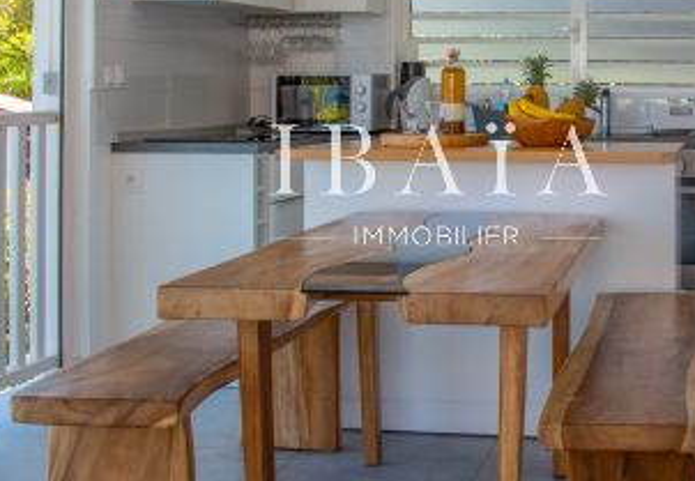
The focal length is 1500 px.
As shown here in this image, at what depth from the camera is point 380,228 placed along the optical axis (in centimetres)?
429

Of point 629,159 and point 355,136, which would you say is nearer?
point 629,159

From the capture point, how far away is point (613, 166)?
15.4ft

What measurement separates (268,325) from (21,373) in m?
2.13

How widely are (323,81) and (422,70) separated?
0.49 meters

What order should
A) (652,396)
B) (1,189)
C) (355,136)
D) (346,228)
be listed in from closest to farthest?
(652,396) → (346,228) → (1,189) → (355,136)

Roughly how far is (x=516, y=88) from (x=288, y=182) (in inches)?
61.4

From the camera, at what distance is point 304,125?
676cm

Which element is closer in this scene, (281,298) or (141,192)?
(281,298)

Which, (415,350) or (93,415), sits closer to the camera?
(93,415)

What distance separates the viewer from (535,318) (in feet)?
10.1

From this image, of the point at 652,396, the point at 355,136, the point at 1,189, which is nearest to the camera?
the point at 652,396

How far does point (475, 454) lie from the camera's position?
4.56 meters

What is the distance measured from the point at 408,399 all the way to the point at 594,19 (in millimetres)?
2740

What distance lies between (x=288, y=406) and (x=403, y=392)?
1.36 ft

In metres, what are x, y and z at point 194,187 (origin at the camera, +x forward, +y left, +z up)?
(5.64, 0.57, 0.20)

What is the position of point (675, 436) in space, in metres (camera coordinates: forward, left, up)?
(2.88, -0.63, -0.38)

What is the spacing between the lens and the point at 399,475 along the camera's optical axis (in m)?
4.34

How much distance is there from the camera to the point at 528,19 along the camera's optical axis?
6991mm

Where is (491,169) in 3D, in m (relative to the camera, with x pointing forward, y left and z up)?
(4.80, -0.46, 0.23)

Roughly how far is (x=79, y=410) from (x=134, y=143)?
2.62 metres

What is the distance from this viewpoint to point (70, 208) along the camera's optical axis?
556 centimetres

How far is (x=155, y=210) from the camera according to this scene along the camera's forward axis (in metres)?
5.69
